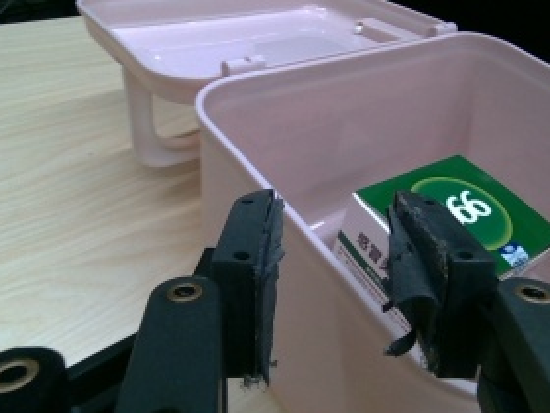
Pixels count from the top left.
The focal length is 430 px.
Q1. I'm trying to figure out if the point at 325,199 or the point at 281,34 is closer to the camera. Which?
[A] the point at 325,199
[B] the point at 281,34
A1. [A]

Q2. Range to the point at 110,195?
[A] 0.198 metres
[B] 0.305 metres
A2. [B]

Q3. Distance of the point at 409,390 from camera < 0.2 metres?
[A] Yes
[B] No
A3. [A]

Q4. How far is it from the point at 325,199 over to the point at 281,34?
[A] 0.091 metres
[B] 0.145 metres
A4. [B]

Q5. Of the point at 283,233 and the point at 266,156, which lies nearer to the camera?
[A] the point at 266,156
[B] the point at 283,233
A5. [B]

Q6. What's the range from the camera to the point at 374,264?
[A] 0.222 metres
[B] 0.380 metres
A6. [A]

